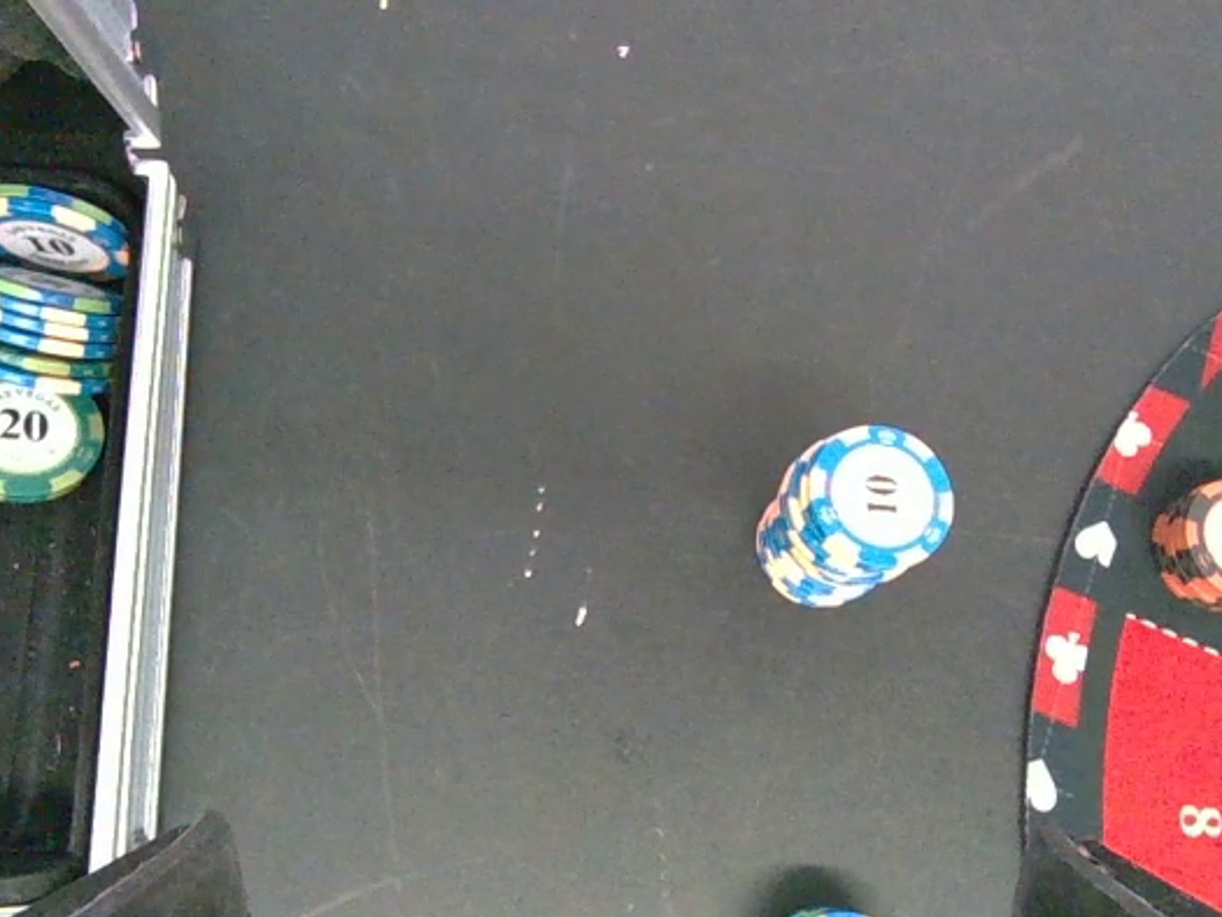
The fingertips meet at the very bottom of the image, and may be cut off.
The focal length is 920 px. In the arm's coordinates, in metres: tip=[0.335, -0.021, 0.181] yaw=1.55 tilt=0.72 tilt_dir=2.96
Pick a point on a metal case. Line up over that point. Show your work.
Metal case: at (140, 466)
Spot straight below the gripper: (552, 837)
Error right in the image ≈ -0.112 m
Error up in the image ≈ 0.093 m
Image right, in the arm's axes = (cos(yaw), sin(yaw)) = (cos(1.55), sin(1.55)) = (0.021, 1.000)
Image up, in the arm's axes = (-sin(yaw), cos(yaw)) = (-1.000, 0.021)
Move = error right * image right + error up * image up = -0.112 * (0.021, 1.000) + 0.093 * (-1.000, 0.021) = (-0.095, -0.110) m
New position = tip + move = (0.335, -0.021) + (-0.095, -0.110) = (0.240, -0.131) m
Distance to move = sqrt((-0.095)^2 + (-0.110)^2) = 0.145 m
Lined up before moving (within 0.02 m)? 0.145 >= 0.02, so no
